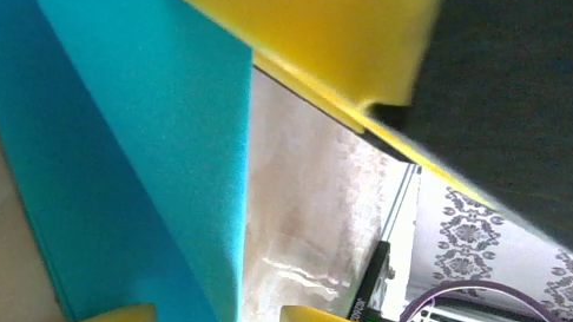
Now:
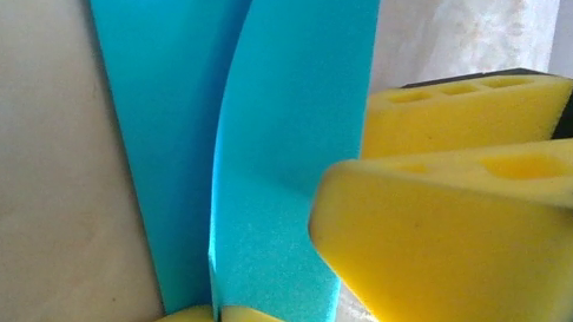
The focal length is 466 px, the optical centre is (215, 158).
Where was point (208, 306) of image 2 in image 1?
on the gripper
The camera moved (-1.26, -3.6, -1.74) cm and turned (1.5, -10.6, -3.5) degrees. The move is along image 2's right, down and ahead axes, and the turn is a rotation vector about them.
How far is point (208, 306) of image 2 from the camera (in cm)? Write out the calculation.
Match in image 1: it moves with the camera, so can't triangulate
Estimated depth: about 8.9 cm
